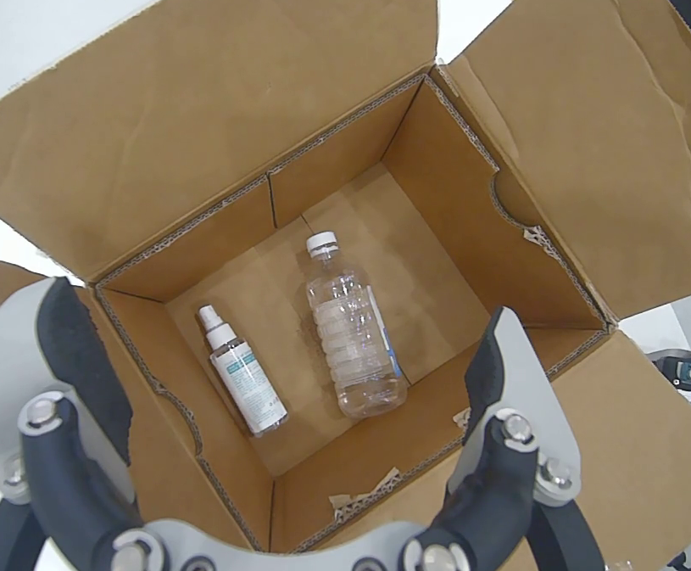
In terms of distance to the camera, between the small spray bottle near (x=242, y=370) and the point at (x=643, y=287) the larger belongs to the small spray bottle near (x=242, y=370).
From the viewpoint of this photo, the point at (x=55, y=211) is 21.3 cm away.
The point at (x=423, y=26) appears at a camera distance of 28.2 cm.
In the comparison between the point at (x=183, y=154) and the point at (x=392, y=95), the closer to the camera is the point at (x=183, y=154).
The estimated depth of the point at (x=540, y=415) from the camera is 9.7 cm.
